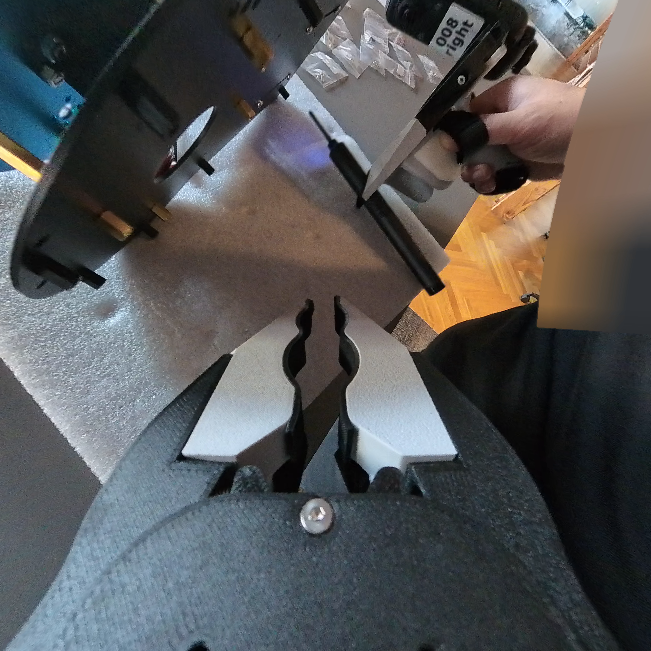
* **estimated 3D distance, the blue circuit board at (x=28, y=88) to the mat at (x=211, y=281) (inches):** 3.9
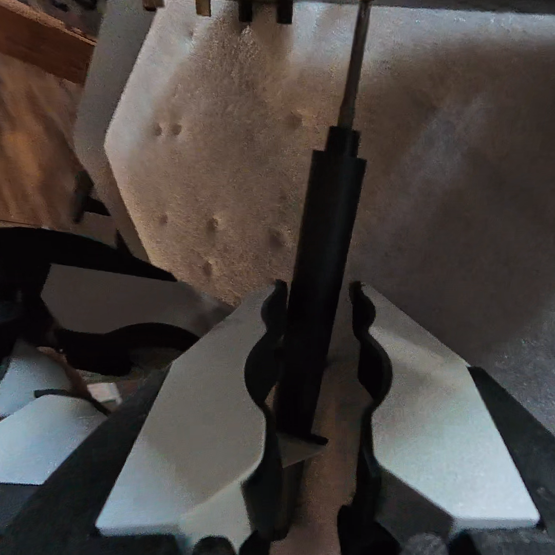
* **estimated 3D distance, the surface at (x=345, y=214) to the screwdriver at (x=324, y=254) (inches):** 0.5
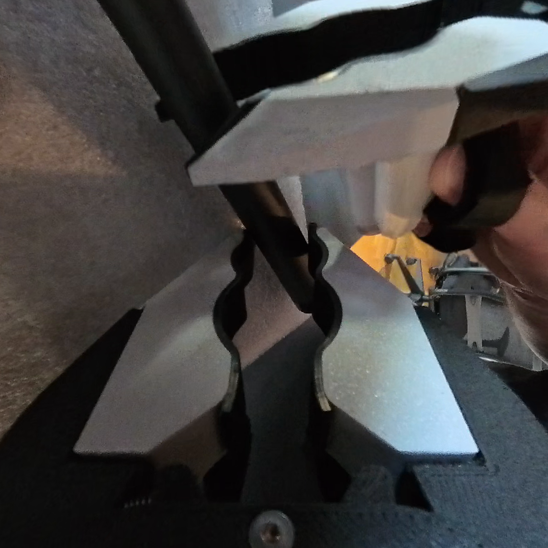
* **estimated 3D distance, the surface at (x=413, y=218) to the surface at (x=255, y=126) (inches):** 2.7
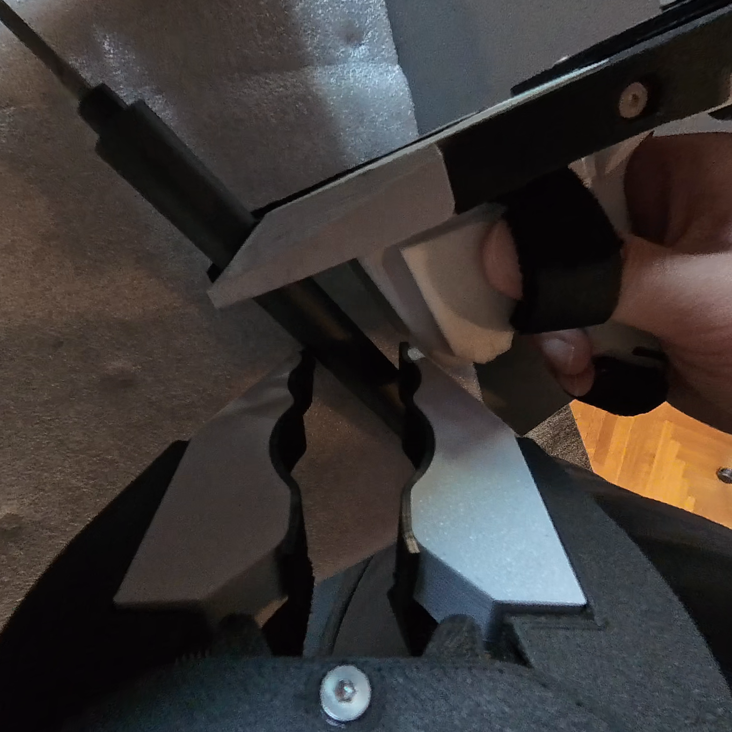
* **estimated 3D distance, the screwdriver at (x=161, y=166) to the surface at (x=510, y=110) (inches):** 3.0
